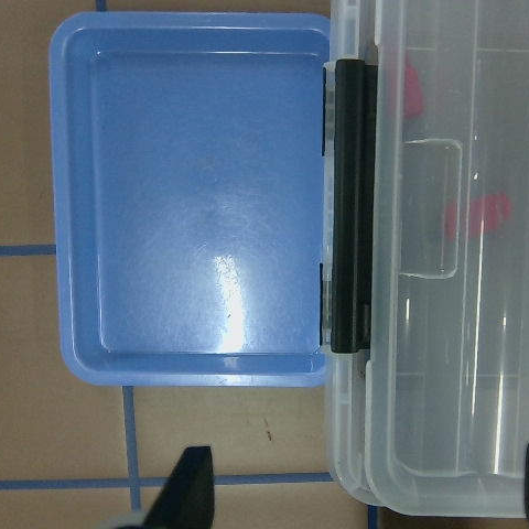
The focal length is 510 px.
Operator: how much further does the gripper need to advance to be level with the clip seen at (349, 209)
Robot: 16.0 cm.
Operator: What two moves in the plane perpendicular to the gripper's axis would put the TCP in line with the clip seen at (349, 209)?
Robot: Left by 0.2 cm, up by 7.6 cm.
